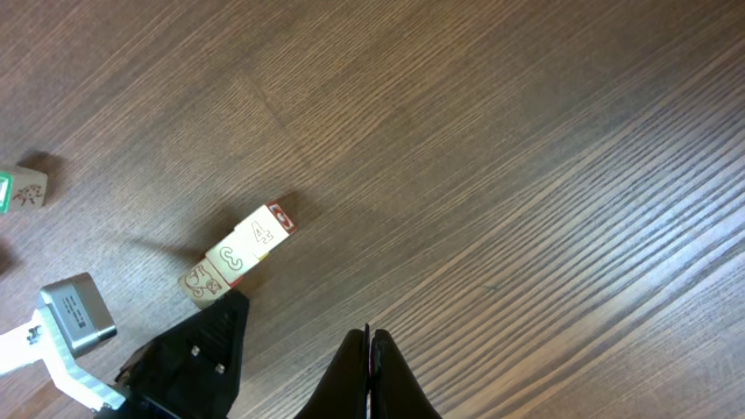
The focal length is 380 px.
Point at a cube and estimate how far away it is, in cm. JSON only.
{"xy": [21, 180], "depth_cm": 28.5}
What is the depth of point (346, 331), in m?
0.314
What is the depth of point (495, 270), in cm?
30.6
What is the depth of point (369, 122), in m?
0.295
